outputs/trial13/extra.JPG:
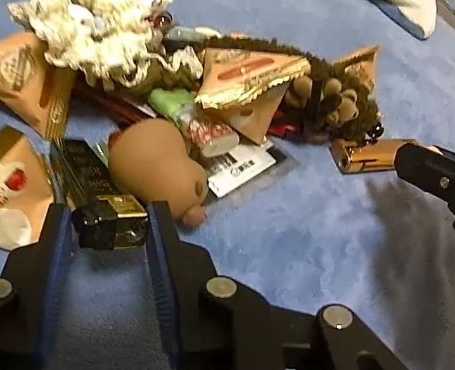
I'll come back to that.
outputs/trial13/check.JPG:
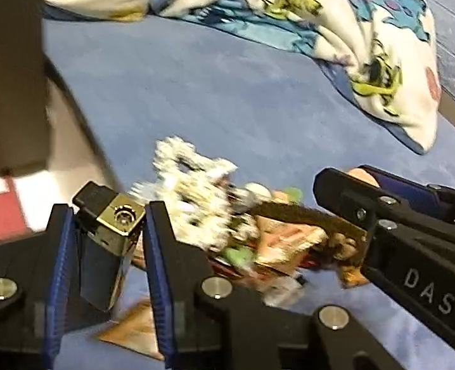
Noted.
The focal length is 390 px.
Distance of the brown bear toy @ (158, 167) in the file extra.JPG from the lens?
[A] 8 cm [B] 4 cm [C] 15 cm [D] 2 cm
C
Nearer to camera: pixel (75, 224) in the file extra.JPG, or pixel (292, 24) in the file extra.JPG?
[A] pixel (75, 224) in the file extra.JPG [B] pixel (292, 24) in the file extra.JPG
A
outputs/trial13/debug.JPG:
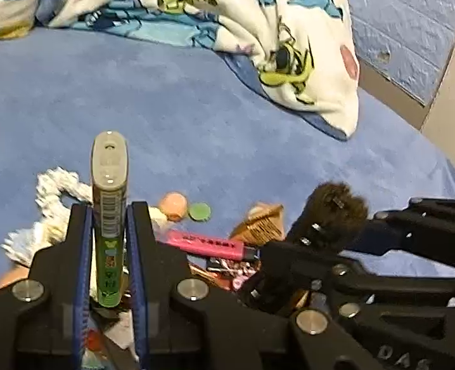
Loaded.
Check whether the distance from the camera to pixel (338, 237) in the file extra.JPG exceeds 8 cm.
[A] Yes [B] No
A
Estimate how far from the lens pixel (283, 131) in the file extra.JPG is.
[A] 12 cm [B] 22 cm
B
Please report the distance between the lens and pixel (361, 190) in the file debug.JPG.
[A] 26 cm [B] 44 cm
B
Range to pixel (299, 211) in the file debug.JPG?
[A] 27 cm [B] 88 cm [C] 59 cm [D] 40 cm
D
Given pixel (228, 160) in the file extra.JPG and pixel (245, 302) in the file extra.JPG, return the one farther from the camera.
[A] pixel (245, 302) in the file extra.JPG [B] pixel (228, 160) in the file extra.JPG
B
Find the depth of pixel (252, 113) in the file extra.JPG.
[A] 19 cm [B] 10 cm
A
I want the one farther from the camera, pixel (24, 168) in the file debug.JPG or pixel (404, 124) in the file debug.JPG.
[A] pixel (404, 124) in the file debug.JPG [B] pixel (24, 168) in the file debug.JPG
A
